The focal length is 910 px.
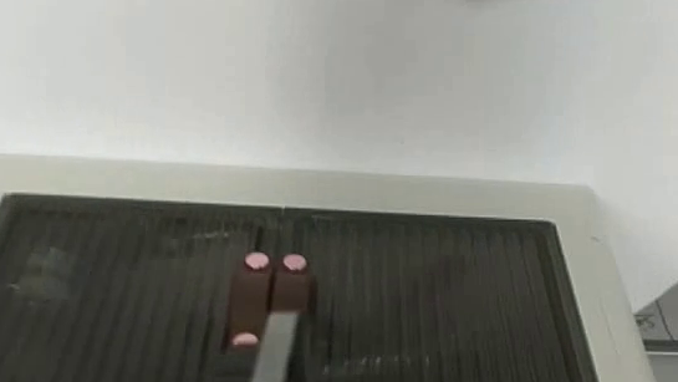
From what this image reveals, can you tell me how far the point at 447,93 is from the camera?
0.656m

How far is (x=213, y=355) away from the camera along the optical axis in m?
0.550

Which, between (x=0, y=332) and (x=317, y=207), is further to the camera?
(x=317, y=207)

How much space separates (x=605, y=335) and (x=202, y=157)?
324 mm

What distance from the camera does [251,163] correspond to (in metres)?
0.700

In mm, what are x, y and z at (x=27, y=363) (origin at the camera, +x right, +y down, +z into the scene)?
(-181, 102, 539)

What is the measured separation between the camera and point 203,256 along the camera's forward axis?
2.061 feet

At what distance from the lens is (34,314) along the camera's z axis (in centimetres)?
57.4

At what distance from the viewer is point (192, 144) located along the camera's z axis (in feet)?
2.275

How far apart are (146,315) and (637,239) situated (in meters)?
0.394

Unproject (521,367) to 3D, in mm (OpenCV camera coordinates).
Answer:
(111, 108, 545)

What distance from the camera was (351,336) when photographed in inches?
22.29

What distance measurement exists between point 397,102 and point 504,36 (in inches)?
3.53

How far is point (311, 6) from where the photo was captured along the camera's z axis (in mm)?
620

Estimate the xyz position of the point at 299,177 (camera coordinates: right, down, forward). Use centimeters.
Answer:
(-3.0, -1.0, 69.9)

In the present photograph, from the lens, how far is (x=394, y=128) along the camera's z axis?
2.216 ft

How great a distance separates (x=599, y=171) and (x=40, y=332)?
0.413m

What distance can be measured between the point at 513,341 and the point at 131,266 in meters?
0.258

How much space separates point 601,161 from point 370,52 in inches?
7.70

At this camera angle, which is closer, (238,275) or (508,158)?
(238,275)
